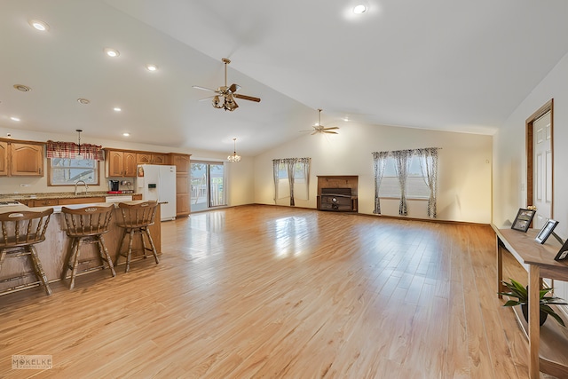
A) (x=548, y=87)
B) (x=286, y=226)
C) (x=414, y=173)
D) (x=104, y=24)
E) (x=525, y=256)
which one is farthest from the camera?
(x=414, y=173)

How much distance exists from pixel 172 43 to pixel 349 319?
413cm

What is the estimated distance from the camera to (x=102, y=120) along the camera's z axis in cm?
529

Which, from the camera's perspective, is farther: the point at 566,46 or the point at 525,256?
the point at 566,46

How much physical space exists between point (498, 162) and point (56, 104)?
9.26m

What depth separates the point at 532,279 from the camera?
1.39 metres

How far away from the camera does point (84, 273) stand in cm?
289

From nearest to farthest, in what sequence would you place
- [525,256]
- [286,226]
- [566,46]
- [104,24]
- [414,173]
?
1. [525,256]
2. [566,46]
3. [104,24]
4. [286,226]
5. [414,173]

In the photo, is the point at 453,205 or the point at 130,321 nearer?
the point at 130,321

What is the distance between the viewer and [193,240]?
468cm

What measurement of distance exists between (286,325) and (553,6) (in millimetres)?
2915

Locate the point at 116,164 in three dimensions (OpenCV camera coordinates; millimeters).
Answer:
(-4738, -704, 6473)

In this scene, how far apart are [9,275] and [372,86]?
16.6 feet

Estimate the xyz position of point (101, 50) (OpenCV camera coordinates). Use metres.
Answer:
(-2.57, -1.96, 3.22)

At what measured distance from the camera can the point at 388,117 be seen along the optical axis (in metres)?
5.77

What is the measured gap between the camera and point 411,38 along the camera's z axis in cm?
208

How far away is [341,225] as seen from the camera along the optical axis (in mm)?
6250

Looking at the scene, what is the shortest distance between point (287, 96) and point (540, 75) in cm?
431

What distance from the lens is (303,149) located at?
379 inches

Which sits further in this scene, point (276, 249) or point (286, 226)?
point (286, 226)

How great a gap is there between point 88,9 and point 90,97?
2298 mm

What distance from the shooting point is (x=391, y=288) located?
8.61 ft

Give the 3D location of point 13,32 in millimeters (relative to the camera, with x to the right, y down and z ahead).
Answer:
(-3236, -1881, 2736)
